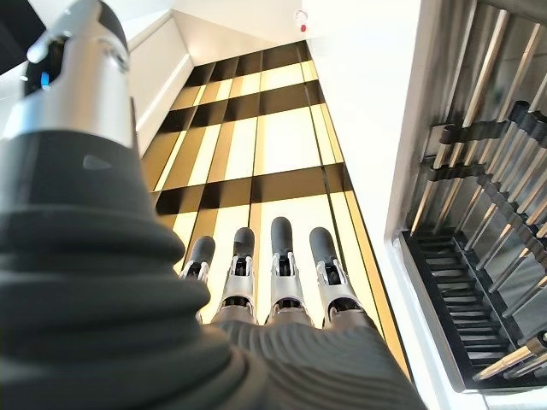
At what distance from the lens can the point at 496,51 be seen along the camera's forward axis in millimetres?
233

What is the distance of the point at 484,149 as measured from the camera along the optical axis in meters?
0.29

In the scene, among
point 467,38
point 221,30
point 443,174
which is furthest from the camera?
point 221,30

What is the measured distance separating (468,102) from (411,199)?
0.14m

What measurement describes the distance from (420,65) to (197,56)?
1571 mm

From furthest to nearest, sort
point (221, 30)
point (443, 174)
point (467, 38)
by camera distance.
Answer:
point (221, 30) > point (443, 174) > point (467, 38)

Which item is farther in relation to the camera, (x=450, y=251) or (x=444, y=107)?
(x=450, y=251)

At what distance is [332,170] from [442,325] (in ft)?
1.55

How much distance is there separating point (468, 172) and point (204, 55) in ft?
5.14

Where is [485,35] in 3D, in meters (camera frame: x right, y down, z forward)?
(0.193, -0.130, 0.226)

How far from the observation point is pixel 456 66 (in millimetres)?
247

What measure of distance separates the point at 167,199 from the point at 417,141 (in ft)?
2.31

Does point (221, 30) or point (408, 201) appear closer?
point (408, 201)

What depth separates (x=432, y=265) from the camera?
1.266ft

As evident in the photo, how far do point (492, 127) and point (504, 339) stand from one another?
0.24m

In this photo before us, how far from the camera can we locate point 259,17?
1405 mm

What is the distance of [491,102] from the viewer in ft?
0.87

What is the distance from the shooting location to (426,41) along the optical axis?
0.23 meters

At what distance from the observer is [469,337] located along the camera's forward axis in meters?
0.32

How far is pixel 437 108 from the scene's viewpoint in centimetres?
27.9

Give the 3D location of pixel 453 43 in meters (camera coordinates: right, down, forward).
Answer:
(0.170, -0.126, 0.233)

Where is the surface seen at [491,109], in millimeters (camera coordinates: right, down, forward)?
(235, -80, 270)
